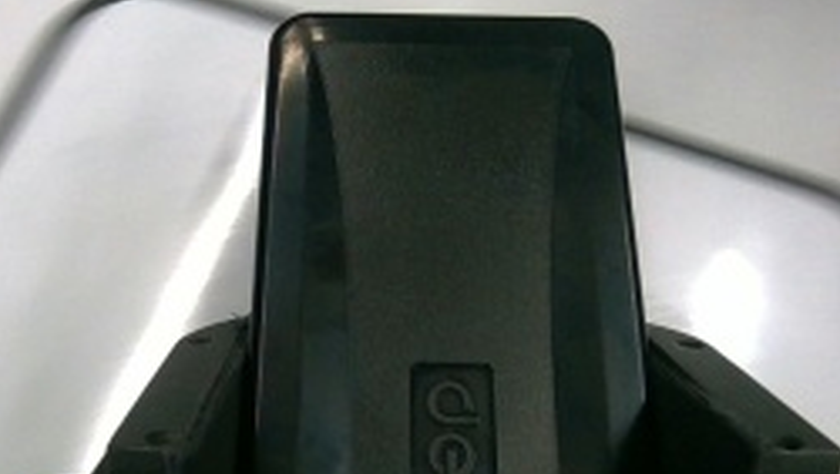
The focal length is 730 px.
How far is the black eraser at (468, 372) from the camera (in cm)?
7.9
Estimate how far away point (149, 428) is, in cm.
6.7
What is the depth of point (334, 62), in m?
0.089
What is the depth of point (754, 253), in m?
0.123
